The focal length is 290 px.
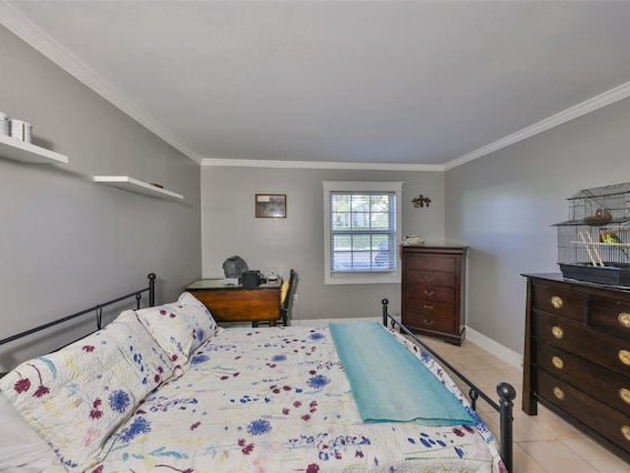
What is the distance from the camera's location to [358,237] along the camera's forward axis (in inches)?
168

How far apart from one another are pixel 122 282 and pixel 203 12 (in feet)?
6.12

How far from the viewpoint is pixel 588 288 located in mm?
1810

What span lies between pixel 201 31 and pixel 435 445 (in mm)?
2157

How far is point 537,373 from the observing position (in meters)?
2.19

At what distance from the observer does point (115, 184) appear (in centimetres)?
206

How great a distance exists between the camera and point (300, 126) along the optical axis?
274cm

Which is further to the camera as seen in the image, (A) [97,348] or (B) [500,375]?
(B) [500,375]

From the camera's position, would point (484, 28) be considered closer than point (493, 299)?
Yes

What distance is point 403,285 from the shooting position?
389 cm

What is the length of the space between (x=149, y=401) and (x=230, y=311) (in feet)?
5.84

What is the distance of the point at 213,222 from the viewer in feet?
13.3

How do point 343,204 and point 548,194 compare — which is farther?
point 343,204

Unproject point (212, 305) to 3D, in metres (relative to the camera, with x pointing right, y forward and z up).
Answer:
(-1.12, 3.19, -0.76)

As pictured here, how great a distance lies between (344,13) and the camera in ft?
4.35

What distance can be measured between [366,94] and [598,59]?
4.50ft

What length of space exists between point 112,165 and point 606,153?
369 cm

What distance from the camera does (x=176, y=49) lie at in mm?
1616

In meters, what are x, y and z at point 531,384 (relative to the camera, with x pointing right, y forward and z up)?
(1.70, 2.22, -1.16)

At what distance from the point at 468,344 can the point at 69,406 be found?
386 centimetres

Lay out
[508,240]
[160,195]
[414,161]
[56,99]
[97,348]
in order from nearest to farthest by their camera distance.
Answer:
[97,348] < [56,99] < [160,195] < [508,240] < [414,161]

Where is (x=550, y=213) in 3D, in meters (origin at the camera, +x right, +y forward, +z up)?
(2.16, 2.59, 0.21)

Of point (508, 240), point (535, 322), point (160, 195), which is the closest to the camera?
point (535, 322)
